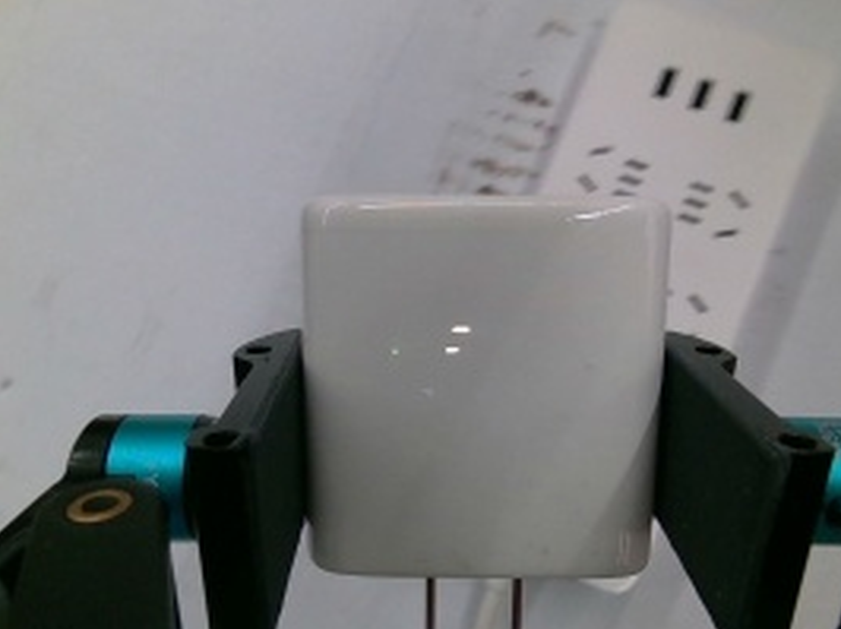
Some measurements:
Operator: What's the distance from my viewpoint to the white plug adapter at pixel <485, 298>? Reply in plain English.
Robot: The range from the camera to the white plug adapter at pixel <485, 298> is 9.0 cm.
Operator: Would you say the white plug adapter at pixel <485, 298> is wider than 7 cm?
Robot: No
